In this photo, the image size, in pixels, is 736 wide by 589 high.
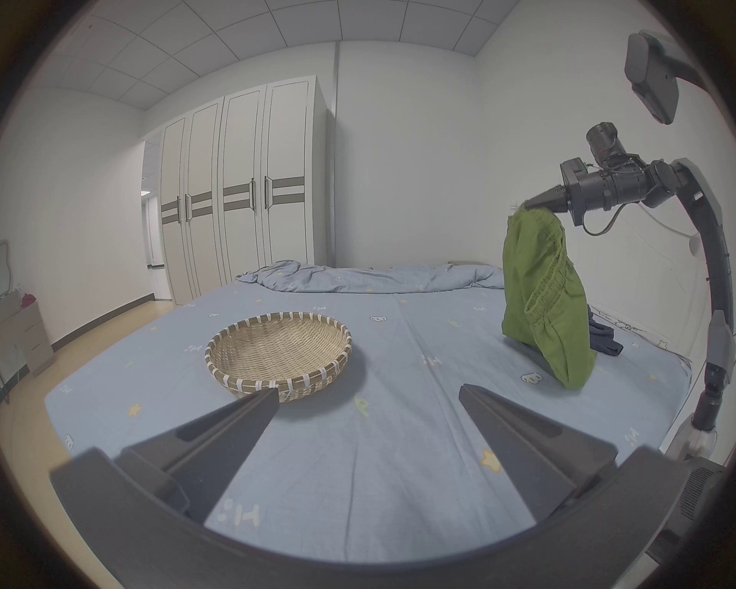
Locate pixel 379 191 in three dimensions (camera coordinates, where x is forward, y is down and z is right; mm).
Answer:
(1712, -955, 102)

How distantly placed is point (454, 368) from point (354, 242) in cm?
164.2

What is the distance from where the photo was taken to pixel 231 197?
1.23 meters

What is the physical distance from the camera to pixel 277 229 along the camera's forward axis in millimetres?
1325

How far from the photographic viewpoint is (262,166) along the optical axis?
3.870 ft

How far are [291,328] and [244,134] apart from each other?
160.6 cm

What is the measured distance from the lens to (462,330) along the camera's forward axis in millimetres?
551

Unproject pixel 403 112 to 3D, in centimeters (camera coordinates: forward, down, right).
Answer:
(145.6, -171.6, 32.5)

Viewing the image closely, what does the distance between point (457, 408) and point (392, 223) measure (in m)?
1.75

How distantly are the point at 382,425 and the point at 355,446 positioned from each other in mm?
53

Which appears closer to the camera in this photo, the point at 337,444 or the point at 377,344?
the point at 337,444

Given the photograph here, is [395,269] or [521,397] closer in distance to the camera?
[521,397]

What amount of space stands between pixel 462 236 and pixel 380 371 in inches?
73.73

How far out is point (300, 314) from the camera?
479mm

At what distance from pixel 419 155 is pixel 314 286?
1.62m

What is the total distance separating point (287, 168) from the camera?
119.5 cm

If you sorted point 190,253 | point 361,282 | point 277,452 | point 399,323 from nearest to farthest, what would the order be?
1. point 277,452
2. point 399,323
3. point 361,282
4. point 190,253

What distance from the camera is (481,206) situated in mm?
1744

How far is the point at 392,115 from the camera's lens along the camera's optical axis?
1.47 m

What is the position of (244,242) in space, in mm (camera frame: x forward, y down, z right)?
(1344, -394, -949)

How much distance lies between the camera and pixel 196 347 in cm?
42.4

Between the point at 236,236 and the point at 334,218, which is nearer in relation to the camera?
the point at 236,236

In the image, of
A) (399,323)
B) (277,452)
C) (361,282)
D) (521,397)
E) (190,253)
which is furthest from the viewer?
(190,253)
